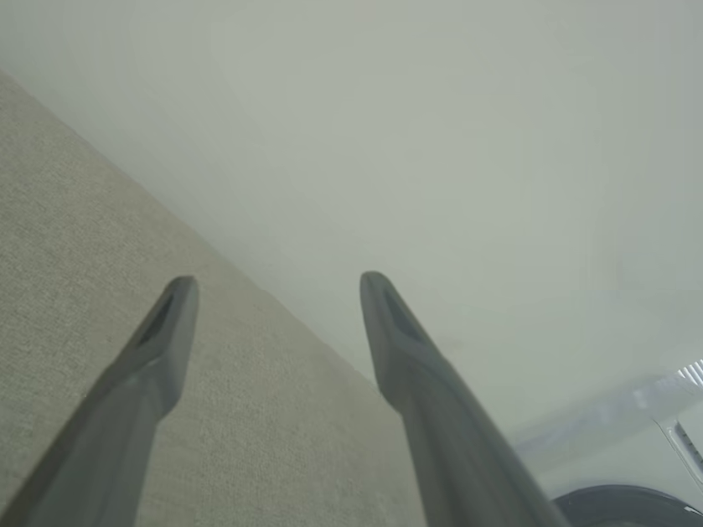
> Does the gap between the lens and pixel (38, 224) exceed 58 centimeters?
nope
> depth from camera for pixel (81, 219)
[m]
0.273
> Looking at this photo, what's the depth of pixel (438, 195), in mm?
683
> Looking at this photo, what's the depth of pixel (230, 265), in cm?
44.8
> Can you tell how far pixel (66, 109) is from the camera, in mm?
469
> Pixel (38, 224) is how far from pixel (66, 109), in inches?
13.1
